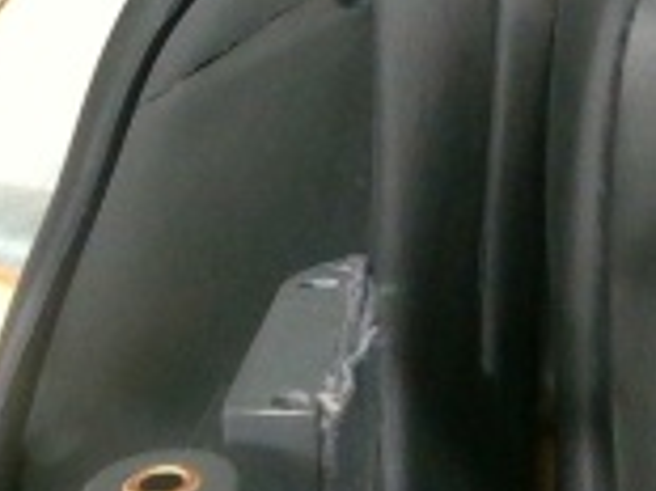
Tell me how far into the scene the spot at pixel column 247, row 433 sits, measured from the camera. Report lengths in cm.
7.5 centimetres.
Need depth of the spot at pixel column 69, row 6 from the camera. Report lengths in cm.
Somewhere near 33.1 centimetres.
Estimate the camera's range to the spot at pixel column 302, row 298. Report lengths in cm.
Its depth is about 9.6 centimetres.
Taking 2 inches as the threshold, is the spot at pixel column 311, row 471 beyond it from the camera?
Yes.
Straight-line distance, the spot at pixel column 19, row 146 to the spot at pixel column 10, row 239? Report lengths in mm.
My estimate is 44 millimetres.
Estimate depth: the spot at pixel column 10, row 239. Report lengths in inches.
About 10.2 inches from the camera.
